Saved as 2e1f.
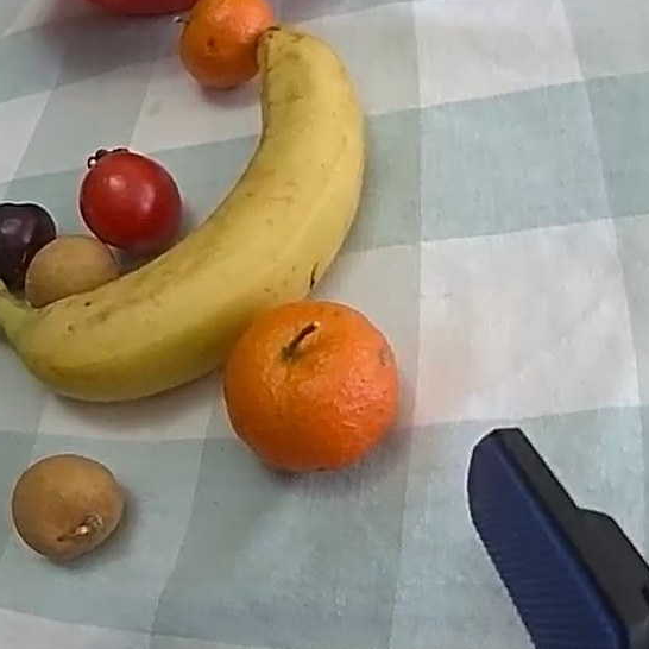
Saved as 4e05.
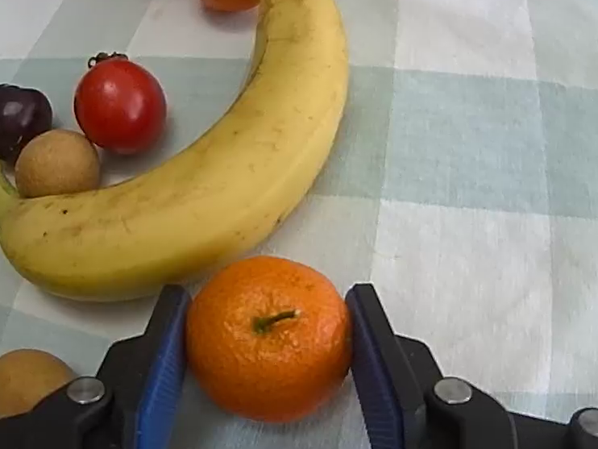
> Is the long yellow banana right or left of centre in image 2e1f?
Left.
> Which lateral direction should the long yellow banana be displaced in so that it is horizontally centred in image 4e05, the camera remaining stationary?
Right.
